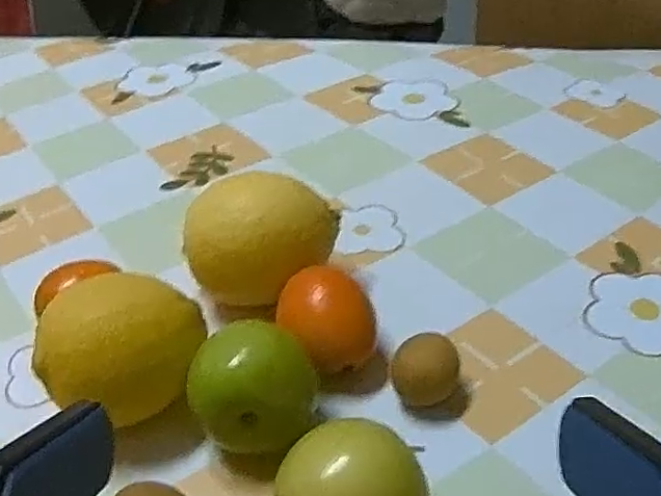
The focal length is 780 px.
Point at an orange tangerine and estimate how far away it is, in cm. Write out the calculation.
Position in the image: (327, 319)
Edges: (293, 276), (369, 359)
Span in pixels = √((369 - 293)² + (359 - 276)²) = 113 px
Actual span ≈ 4.3 cm
Depth = focal length × actual span / span in pixels = 780 × 4.3 / 113 = 29.7 cm
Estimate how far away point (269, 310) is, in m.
0.335
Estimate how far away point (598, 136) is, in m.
0.450
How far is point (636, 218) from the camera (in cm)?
38.2
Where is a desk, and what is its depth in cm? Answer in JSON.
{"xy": [579, 164], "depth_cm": 42.5}
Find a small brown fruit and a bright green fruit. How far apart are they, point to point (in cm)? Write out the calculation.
Small brown fruit: pixel (424, 367), depth ≈ 28.1 cm
Bright green fruit: pixel (253, 385), depth ≈ 25.5 cm
Offset across the image ≈ 6.0 cm
Depth offset = 28.1 - 25.5 = 2.6 cm
Total distance = √(offset across the image² + depth offset²) = √(6.0² + 2.6²) = 6.5 cm
